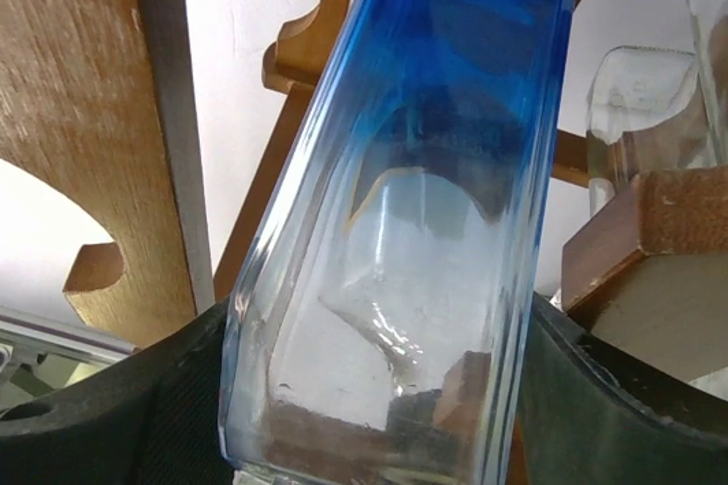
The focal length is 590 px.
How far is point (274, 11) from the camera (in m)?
0.449
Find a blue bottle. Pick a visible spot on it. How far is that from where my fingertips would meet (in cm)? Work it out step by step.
Where the fingertips would meet: at (384, 301), depth ≈ 14.9 cm
Blue bottle: at (379, 310), depth ≈ 11.6 cm
Ahead = object depth − fingertip depth = 11.6 − 14.9 = -3.3 cm
Right of the fingertips ≈ -0.1 cm
Down from the fingertips ≈ -0.2 cm
Total distance = √(ahead² + right² + down²) = √((-3.3)² + (-0.1)² + (-0.2)²) = 3.3 cm
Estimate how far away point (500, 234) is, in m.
0.125
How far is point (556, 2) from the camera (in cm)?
16.0
